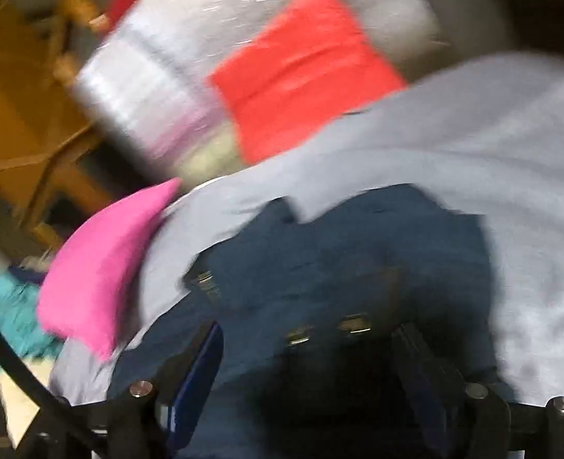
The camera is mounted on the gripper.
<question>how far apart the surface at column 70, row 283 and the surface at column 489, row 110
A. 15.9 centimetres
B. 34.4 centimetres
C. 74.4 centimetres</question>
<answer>C.</answer>
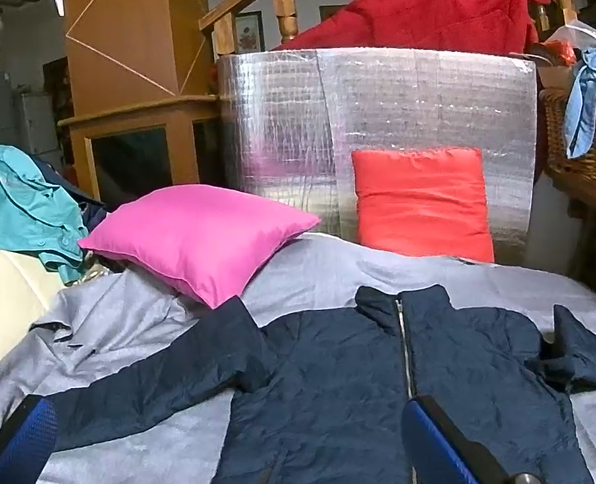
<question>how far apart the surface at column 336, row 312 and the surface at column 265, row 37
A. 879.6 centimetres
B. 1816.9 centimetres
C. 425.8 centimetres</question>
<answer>C.</answer>
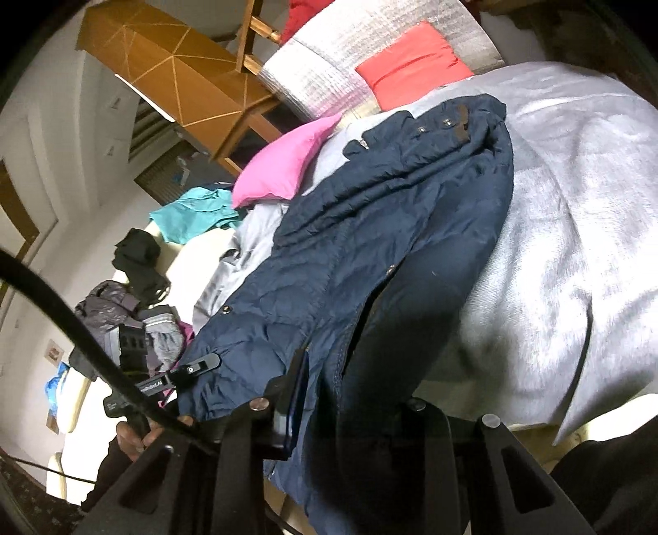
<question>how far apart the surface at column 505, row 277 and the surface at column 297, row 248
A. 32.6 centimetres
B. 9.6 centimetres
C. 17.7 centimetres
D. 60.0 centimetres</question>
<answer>A.</answer>
